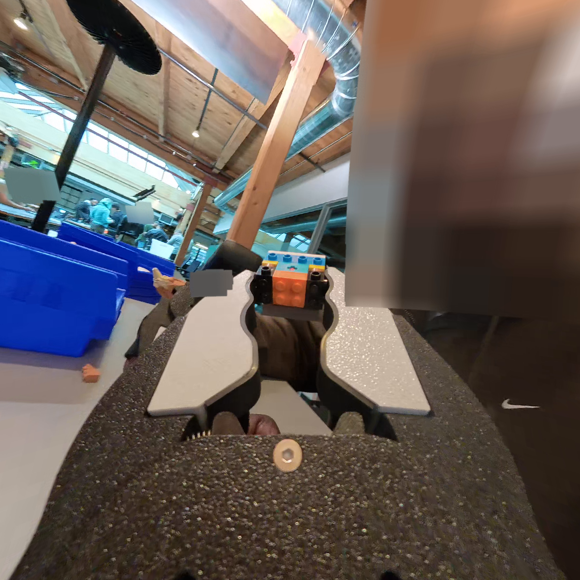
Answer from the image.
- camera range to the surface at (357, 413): 6 cm
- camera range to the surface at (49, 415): 19 cm
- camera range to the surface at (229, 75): 186 cm
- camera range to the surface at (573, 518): 17 cm
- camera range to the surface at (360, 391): 7 cm
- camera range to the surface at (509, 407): 22 cm
